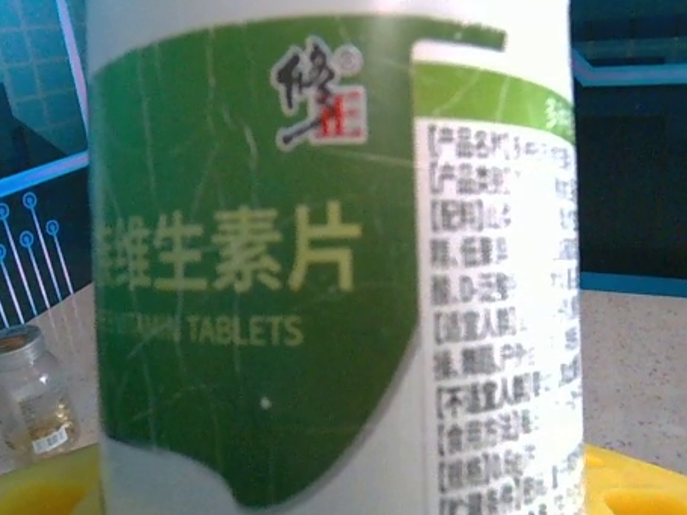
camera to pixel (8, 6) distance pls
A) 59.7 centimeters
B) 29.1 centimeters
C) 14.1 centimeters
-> A) 59.7 centimeters
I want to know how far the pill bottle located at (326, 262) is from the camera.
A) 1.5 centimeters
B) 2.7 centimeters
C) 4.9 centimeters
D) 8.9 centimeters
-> C) 4.9 centimeters
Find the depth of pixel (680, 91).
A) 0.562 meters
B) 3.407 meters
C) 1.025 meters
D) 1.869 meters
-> A) 0.562 meters
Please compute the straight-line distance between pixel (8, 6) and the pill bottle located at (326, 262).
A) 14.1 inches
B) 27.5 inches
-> B) 27.5 inches
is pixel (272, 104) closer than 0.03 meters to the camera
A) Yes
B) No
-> B) No
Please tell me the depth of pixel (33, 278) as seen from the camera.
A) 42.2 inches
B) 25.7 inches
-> B) 25.7 inches
